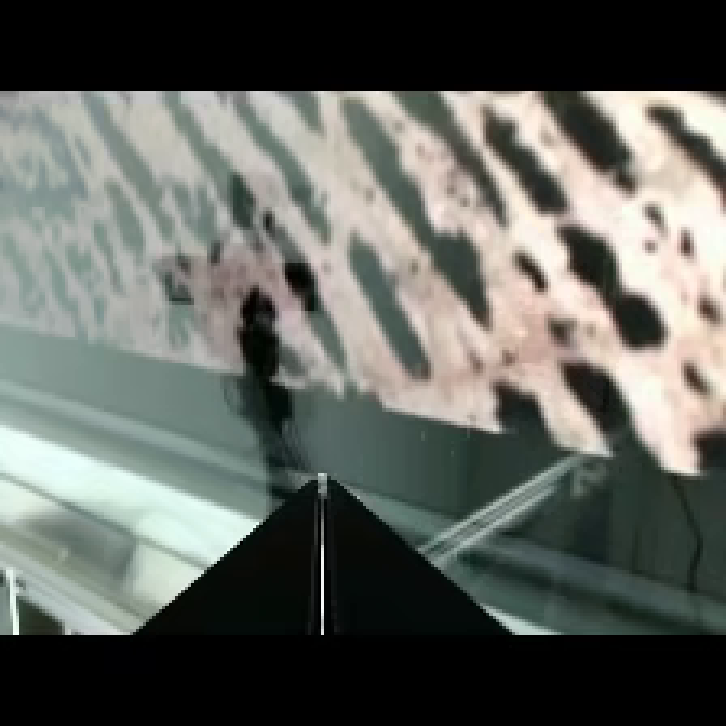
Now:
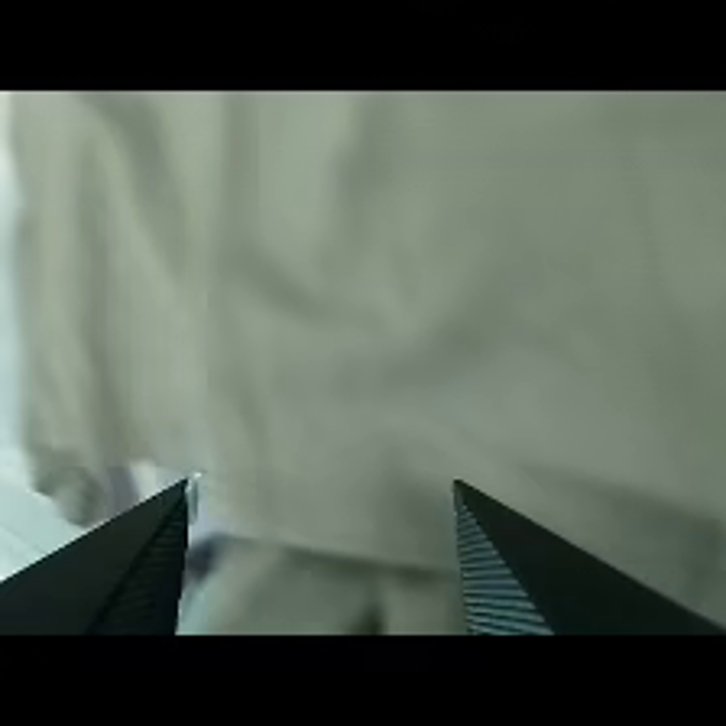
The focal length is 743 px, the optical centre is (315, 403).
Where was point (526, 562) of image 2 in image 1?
on the gripper
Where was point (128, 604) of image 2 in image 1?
on the gripper
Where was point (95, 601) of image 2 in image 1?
on the gripper
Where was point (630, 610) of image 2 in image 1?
on the gripper
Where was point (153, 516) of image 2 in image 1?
on the gripper
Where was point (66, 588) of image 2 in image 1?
on the gripper
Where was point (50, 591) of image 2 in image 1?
on the gripper
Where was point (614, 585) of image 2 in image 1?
on the gripper
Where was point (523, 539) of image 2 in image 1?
on the gripper
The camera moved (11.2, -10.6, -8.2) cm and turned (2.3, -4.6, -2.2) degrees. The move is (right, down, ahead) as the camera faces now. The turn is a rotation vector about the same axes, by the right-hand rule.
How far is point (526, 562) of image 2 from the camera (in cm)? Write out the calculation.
In image 1: it moves with the camera, so can't triangulate
Estimated depth ≈ 14.9 cm
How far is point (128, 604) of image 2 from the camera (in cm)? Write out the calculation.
In image 1: it moves with the camera, so can't triangulate
Estimated depth ≈ 15.1 cm
